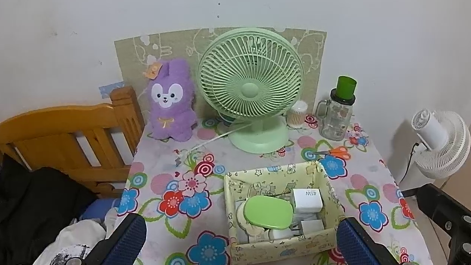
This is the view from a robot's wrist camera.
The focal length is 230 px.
Query: What is the true length of the green lid located at (267, 213), not its size in pixels?
Result: The longest side of the green lid located at (267, 213) is approximately 9.6 centimetres.
Query: Checking: how far is the fabric box located at (284, 250) from my camera right now?
Result: The z-distance from the camera to the fabric box located at (284, 250) is 35.1 centimetres.
Query: Let me know the depth of the green lid located at (267, 213).
Result: The green lid located at (267, 213) has a depth from the camera of 41.1 centimetres.
Query: How much distance lies between the fabric box located at (284, 250) and the green lid located at (267, 213), point to point?
Result: Measured point to point, the fabric box located at (284, 250) and the green lid located at (267, 213) are 8.1 centimetres apart.
